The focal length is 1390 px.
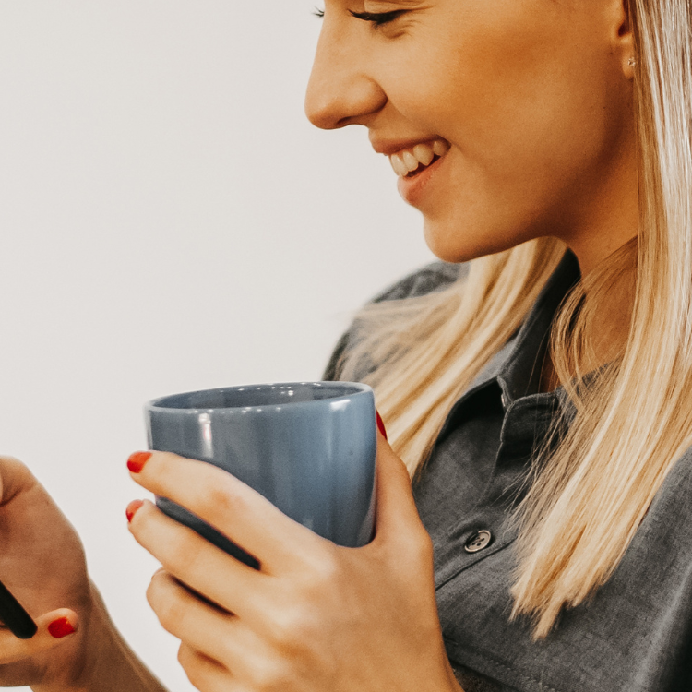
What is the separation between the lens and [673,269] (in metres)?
0.70

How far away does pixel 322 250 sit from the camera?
5.36 feet

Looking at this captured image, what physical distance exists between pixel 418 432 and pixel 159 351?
735mm

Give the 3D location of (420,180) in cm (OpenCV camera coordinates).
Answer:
(4, -9, 77)

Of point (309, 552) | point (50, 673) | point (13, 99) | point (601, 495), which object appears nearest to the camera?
point (309, 552)

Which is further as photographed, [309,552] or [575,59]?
[575,59]

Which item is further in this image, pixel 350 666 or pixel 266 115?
pixel 266 115

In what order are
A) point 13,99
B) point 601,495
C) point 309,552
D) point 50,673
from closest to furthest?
point 309,552 < point 601,495 < point 50,673 < point 13,99

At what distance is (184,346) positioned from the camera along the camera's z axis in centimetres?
159

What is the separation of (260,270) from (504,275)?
0.68 metres

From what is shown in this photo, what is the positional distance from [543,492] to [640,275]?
0.13 meters

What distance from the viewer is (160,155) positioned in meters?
1.56

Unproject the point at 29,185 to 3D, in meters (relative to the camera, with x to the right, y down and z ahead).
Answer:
(-0.34, -0.17, 1.52)

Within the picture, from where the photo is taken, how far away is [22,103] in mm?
1513

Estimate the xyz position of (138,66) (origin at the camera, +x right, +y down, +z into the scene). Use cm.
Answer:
(-23, -31, 155)

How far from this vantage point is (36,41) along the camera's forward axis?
151 centimetres

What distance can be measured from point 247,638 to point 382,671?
60 mm

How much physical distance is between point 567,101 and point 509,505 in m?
0.23

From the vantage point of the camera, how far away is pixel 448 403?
2.93 feet

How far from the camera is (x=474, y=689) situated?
0.71 meters

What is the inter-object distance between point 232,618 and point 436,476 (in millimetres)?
291

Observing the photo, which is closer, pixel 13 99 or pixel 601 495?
pixel 601 495

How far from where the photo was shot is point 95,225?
1.55m
